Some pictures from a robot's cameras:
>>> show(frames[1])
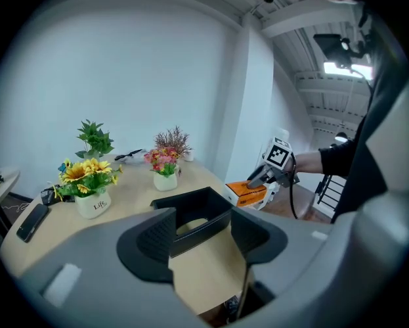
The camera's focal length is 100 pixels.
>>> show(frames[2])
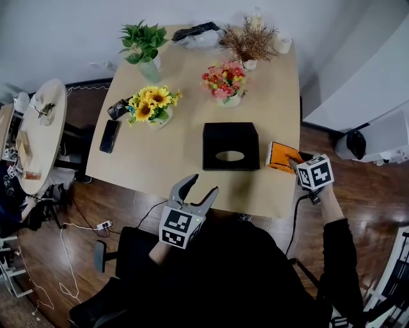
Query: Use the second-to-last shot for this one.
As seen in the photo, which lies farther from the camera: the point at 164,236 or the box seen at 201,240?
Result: The box seen at 201,240 sits farther back.
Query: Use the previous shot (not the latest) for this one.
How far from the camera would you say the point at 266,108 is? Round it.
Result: Roughly 42 inches from the viewpoint.
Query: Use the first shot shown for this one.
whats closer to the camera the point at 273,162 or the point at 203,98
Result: It's the point at 273,162.
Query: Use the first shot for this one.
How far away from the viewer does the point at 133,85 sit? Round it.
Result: Looks like 23 inches.
